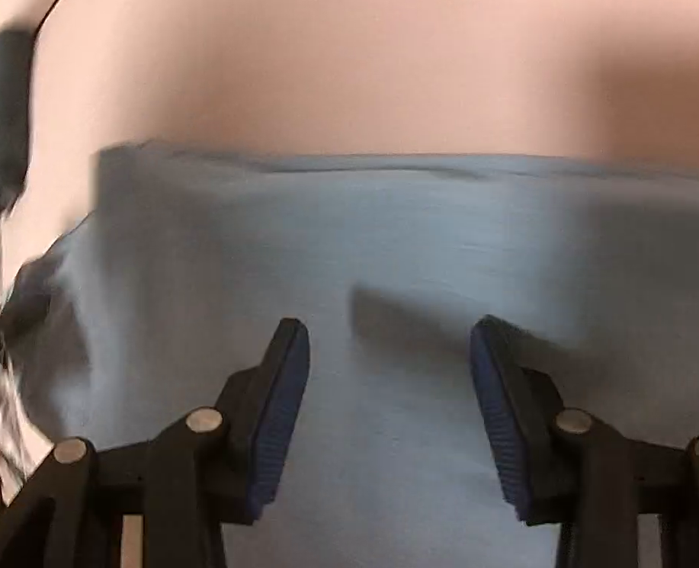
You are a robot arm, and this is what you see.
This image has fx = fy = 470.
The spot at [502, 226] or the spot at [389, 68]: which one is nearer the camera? spot at [502, 226]
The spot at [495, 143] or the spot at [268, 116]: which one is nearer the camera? spot at [495, 143]
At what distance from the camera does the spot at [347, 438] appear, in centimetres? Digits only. 16.6
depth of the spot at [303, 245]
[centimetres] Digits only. 16.4
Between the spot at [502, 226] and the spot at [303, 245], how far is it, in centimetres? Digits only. 7.1
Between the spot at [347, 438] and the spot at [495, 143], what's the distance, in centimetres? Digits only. 11.4
